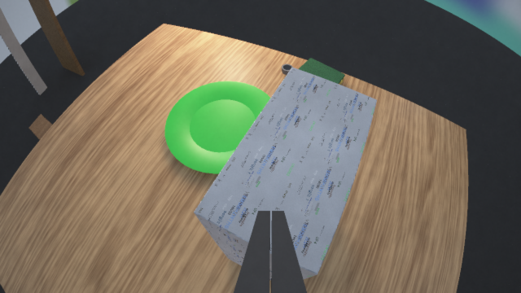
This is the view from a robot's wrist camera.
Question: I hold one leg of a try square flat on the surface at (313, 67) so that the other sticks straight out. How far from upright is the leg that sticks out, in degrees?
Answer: 0 degrees

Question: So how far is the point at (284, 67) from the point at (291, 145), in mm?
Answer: 481 millimetres

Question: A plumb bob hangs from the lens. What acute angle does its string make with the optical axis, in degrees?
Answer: 33 degrees

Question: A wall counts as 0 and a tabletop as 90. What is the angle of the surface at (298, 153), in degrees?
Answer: 90 degrees

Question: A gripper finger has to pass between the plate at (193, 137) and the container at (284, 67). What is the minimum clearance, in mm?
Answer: 96 millimetres

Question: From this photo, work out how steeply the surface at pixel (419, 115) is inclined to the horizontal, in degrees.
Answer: 0 degrees

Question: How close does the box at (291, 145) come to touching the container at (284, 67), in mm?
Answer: 282 millimetres

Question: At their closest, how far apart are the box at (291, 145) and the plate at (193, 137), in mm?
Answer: 35 millimetres

